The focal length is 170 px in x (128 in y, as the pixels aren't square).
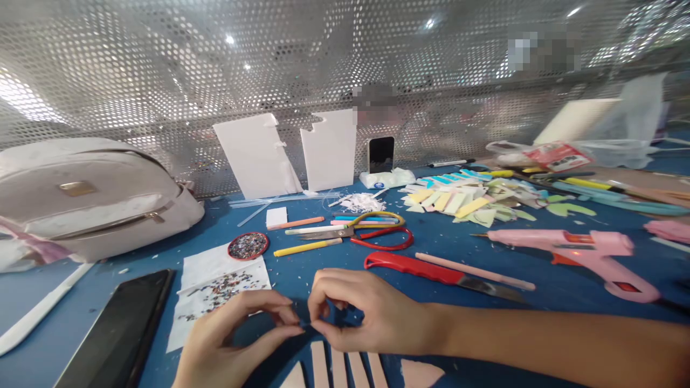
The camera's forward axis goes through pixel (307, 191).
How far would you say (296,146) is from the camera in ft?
1.473

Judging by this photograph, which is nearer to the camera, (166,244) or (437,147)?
(166,244)

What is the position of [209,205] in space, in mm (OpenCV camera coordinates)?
(-278, 53, 474)

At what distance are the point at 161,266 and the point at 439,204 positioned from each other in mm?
546

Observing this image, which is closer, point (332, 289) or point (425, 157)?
point (332, 289)

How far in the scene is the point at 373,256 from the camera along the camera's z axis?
263 millimetres

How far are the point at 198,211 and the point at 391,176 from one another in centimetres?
51.8

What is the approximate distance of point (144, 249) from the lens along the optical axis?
0.336 meters

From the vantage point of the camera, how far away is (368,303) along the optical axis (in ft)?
0.486

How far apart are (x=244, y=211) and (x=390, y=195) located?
1.229 ft

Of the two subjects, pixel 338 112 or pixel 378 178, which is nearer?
pixel 338 112

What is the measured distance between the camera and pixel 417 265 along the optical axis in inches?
9.37

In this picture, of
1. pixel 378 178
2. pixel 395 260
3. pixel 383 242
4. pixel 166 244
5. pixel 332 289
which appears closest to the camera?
pixel 332 289

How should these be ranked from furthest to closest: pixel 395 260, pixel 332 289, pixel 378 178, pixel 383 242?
pixel 378 178 > pixel 383 242 > pixel 395 260 > pixel 332 289

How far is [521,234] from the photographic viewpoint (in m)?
0.243

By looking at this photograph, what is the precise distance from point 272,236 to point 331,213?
142 mm

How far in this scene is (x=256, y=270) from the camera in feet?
0.892

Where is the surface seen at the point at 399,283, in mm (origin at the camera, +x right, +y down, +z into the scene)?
(127, 169, 231)

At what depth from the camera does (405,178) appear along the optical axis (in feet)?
1.482

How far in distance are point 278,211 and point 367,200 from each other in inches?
8.55

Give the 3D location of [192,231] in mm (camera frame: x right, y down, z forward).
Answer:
(-262, 123, 380)

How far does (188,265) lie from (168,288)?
0.046m

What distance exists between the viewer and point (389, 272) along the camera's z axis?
243 mm
